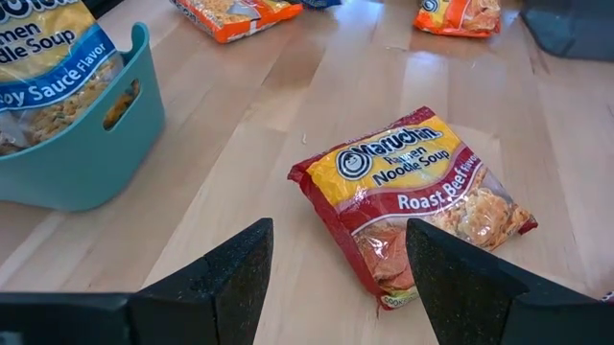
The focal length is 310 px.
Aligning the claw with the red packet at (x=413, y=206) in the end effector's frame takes 5.4 cm to the right and 2.9 cm down.
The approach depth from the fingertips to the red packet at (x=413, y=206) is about 8.0 cm.
